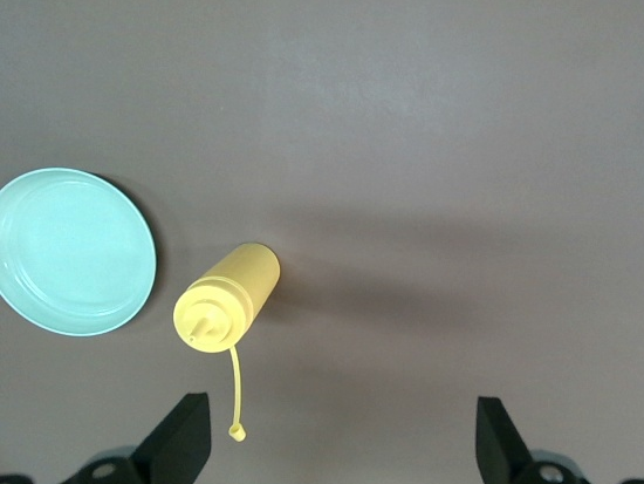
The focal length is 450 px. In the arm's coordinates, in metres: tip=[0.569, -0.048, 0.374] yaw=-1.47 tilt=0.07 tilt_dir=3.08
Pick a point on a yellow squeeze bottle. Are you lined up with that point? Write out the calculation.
Yellow squeeze bottle: pixel (217, 309)
Spot straight below the gripper: (368, 233)
Offset right in the picture: about -0.124 m
Offset up in the picture: about -0.037 m
Picture right, in the arm's axes = (cos(yaw), sin(yaw)) = (cos(-1.47), sin(-1.47)) = (0.101, -0.995)
Picture up, in the arm's axes = (-sin(yaw), cos(yaw)) = (0.995, 0.101)
Move = offset right * picture right + offset up * picture up = -0.124 * (0.101, -0.995) + (-0.037) * (0.995, 0.101) = (-0.049, 0.120) m
Target = tip + move = (0.569, -0.048) + (-0.049, 0.120) = (0.520, 0.072) m
Length of the move = sqrt((-0.049)^2 + 0.120^2) = 0.130 m
Lined up (within 0.02 m)? 0.130 >= 0.02, so no
